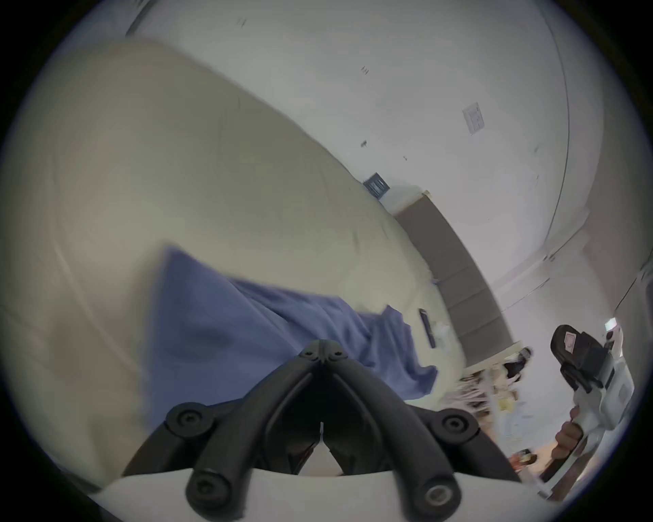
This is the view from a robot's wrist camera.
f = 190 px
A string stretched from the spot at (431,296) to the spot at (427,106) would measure 1.088 m.
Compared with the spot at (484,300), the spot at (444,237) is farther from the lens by 0.294 m.
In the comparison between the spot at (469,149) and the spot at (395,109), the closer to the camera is the spot at (395,109).
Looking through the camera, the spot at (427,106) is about 0.794 m away.
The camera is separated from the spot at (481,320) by 0.721 m.
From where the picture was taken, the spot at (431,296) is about 0.793 m away.
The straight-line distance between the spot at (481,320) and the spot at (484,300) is 0.103 m.
